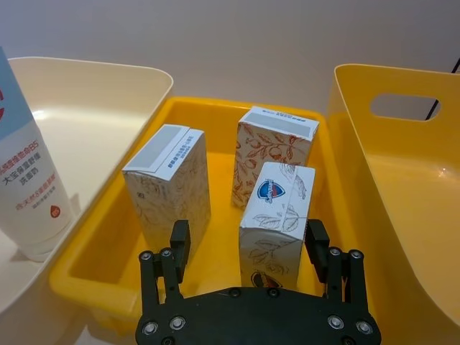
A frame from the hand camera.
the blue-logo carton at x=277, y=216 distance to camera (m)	0.154
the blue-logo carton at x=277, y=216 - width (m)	0.034
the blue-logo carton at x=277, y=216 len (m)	0.071
